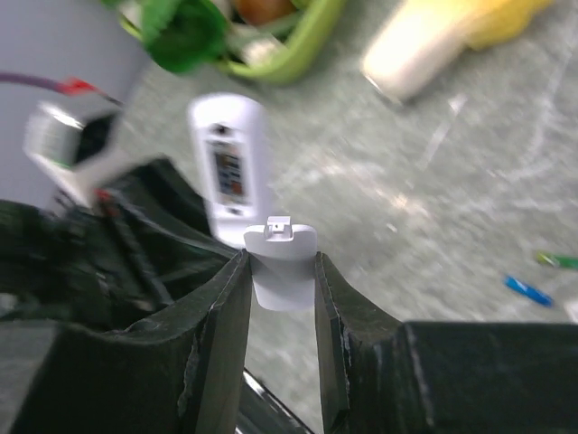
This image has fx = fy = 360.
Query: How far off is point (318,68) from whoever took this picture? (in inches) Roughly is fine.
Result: 19
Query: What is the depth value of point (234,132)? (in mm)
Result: 215
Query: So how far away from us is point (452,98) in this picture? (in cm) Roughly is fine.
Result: 42
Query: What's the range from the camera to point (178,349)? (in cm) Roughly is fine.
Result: 5
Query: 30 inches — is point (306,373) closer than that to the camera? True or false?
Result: true
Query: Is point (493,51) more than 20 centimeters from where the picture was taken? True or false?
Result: true
